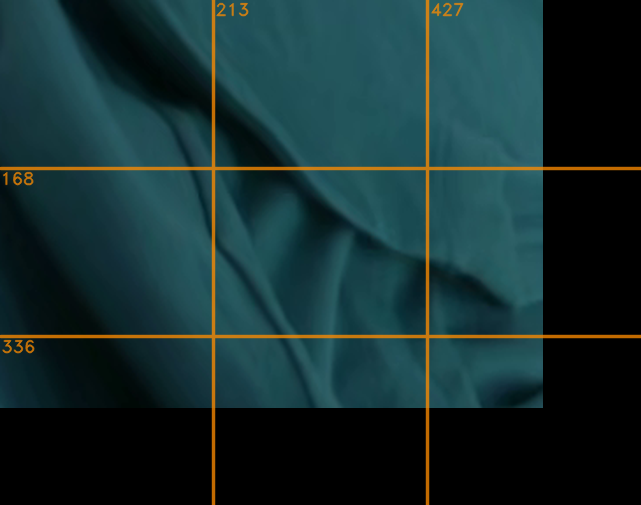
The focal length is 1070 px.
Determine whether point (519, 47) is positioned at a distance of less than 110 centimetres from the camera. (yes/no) yes
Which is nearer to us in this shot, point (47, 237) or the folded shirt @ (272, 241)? point (47, 237)
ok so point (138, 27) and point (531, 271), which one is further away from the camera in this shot point (531, 271)
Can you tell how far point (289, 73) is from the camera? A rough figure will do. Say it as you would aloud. thirty-six centimetres
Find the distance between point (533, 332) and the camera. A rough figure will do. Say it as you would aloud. thirty-nine centimetres
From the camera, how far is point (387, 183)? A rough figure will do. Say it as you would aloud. thirty-seven centimetres
